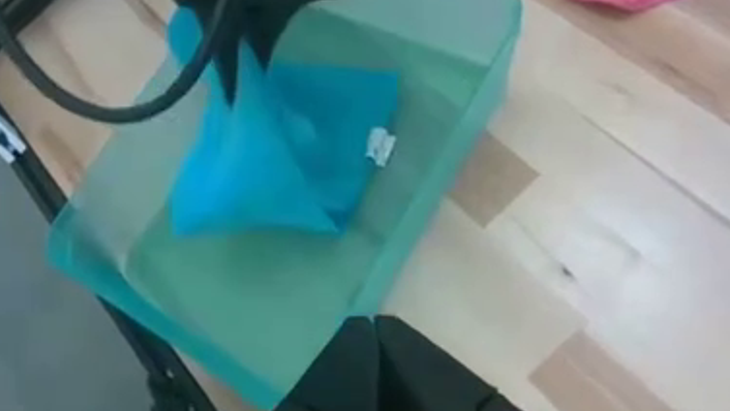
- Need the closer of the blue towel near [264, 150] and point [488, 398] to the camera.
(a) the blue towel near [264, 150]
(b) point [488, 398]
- (b)
